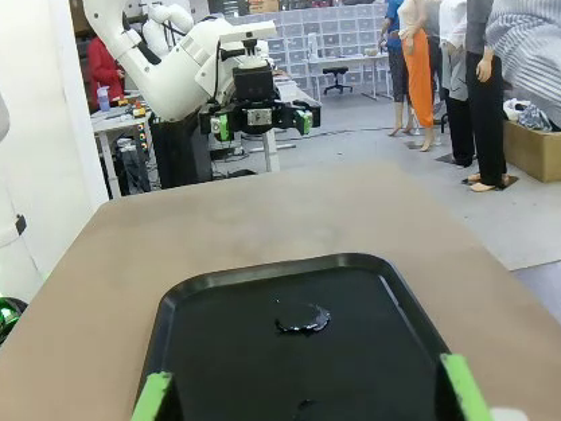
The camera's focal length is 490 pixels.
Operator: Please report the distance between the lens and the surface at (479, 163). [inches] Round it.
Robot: about 125in
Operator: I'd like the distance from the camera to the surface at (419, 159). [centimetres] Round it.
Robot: about 408cm
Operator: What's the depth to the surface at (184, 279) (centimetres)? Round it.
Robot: about 59cm
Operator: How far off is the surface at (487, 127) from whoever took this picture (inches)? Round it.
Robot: about 120in
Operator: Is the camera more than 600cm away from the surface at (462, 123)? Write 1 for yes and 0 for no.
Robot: 0
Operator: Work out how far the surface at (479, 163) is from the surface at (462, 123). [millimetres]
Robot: about 536mm
